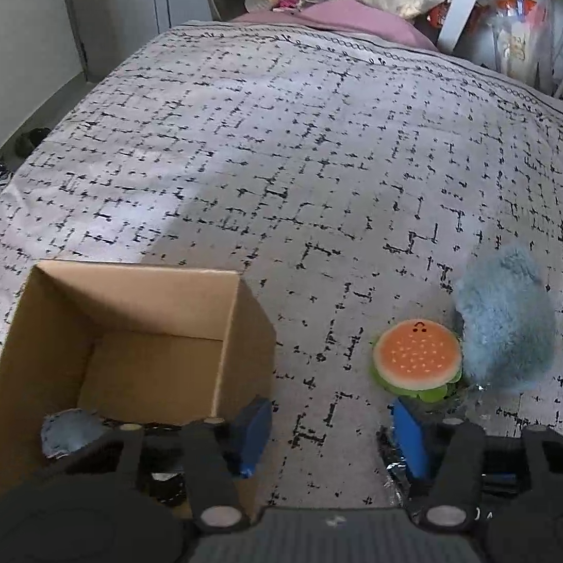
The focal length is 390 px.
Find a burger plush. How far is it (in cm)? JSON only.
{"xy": [416, 357], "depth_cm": 24.0}
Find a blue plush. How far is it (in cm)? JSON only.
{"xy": [505, 324], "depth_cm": 21.2}
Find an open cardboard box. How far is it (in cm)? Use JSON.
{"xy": [131, 298], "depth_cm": 21.8}
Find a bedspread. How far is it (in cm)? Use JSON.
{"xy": [313, 149], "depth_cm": 37.1}
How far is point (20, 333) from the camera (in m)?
0.182
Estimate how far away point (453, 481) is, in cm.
7.0
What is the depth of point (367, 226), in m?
0.322
